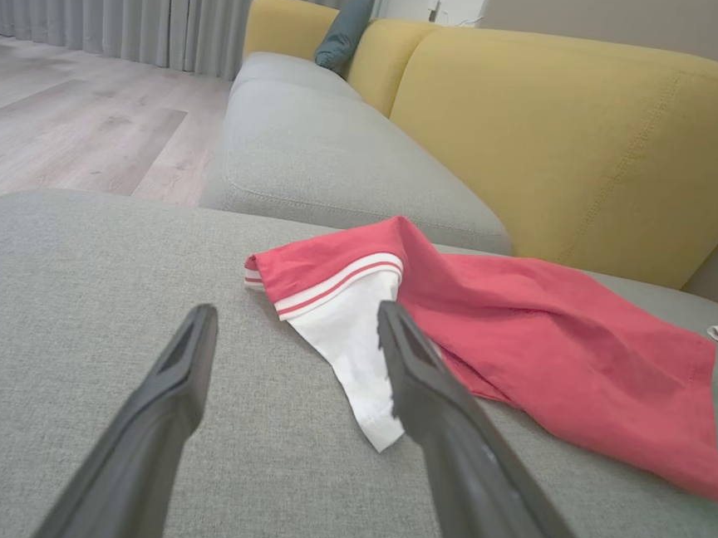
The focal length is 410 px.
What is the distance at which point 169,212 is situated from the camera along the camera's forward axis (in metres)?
0.427

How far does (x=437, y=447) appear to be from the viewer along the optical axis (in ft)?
0.245

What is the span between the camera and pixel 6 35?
2848mm

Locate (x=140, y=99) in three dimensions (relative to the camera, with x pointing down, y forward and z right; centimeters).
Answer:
(-99.4, 220.2, -125.7)

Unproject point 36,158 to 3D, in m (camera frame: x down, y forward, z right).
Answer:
(-0.378, 1.214, -1.080)

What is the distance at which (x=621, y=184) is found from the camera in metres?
0.697

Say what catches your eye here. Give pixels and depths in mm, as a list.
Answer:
- garment (553, 344): 311 mm

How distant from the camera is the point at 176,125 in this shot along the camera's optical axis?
6.358 feet

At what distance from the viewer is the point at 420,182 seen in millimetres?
805

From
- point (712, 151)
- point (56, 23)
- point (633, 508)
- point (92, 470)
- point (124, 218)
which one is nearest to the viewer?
point (92, 470)

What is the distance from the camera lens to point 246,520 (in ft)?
0.604

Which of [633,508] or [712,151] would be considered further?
[712,151]

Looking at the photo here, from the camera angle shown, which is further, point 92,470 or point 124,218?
point 124,218

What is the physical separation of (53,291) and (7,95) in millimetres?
2193

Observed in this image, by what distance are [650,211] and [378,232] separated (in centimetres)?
61.3

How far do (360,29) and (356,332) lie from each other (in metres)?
2.400

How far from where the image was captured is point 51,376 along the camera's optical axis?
207 mm

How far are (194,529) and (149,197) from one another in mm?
1248
